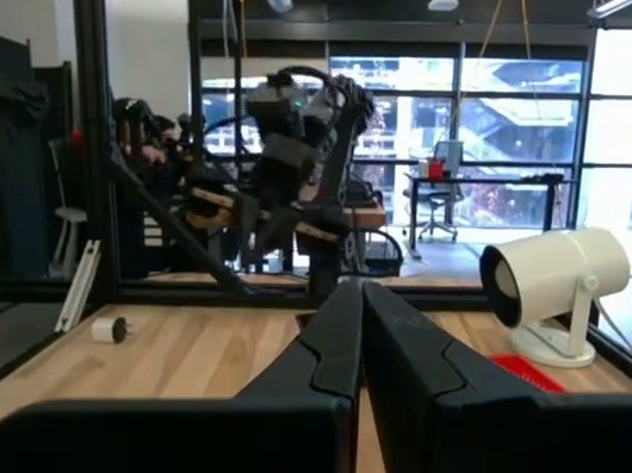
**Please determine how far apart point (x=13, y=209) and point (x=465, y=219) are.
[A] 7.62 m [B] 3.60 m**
B

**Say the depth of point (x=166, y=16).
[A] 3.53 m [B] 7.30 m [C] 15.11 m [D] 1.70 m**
A

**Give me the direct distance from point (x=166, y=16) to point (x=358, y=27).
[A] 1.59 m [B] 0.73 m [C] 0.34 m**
A

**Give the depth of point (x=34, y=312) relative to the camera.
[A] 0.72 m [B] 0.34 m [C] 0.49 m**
A

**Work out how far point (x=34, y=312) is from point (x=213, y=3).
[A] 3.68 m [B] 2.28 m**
A

